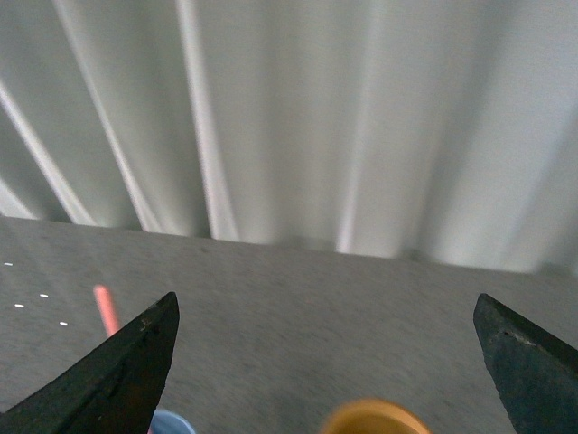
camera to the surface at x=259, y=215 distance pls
54.1 cm

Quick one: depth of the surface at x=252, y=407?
38.0 cm

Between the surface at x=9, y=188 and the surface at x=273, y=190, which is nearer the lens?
the surface at x=273, y=190

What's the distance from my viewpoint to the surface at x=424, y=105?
38.2 cm

